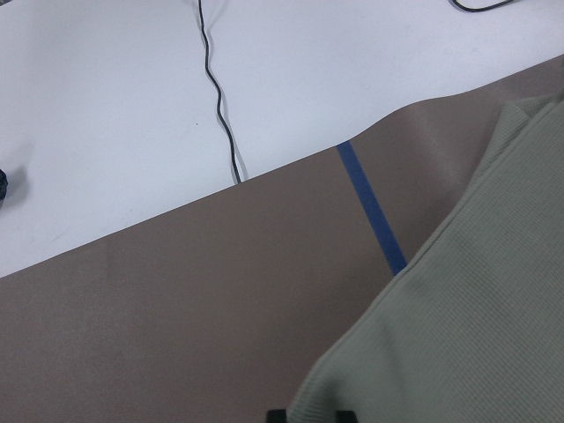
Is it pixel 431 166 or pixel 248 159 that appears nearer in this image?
pixel 431 166

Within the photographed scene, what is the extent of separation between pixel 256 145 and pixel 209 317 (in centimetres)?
23.6

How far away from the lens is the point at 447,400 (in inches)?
7.90

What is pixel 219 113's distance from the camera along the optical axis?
1.593ft

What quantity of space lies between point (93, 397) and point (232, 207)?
153mm

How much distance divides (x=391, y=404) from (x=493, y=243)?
0.11 metres

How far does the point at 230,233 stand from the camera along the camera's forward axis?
0.29m

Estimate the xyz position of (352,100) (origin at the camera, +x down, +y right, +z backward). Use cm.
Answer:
(-12.3, 7.7, -44.6)

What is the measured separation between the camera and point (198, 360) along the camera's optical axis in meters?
0.25

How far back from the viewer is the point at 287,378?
0.768 feet

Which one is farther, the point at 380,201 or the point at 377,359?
the point at 380,201

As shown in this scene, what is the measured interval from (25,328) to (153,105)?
0.32m

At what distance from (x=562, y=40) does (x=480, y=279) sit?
0.33m

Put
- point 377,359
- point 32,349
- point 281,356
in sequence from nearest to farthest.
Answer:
1. point 377,359
2. point 281,356
3. point 32,349

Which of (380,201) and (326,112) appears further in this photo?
(326,112)

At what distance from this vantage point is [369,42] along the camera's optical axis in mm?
482

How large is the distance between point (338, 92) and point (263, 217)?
0.23 meters

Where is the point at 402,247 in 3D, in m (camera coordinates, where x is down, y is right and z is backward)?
(0.020, 0.073, -0.251)

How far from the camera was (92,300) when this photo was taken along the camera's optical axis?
11.63 inches

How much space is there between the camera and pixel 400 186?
270 millimetres

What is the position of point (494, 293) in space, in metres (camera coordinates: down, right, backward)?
(0.044, 0.116, -0.224)

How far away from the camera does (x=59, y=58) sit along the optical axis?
2.077ft

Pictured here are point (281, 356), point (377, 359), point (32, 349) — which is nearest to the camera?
point (377, 359)
